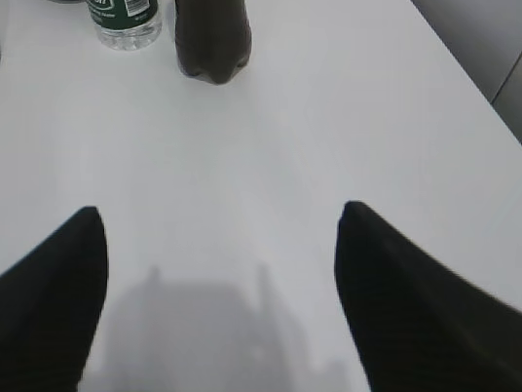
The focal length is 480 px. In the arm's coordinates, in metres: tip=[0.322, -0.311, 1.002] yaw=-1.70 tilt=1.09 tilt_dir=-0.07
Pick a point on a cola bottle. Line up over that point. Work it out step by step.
Cola bottle: at (206, 3)
Where the gripper would land: (252, 385)
Offset right in the image ≈ -0.016 m
Offset up in the image ≈ 0.212 m
Image right, in the arm's axes = (cos(yaw), sin(yaw)) = (cos(-1.70), sin(-1.70)) = (-0.129, -0.992)
Image up, in the arm's axes = (-sin(yaw), cos(yaw)) = (0.992, -0.129)
Move = offset right × image right + offset up × image up = -0.016 × (-0.129, -0.992) + 0.212 × (0.992, -0.129) = (0.212, -0.011) m
Goal = tip + move = (0.322, -0.311) + (0.212, -0.011) = (0.534, -0.322) m
Length of the move = √(0.212² + (-0.011)²) = 0.212 m
Lined up before the move (within 0.02 m)? 0.212 ≥ 0.02, so no
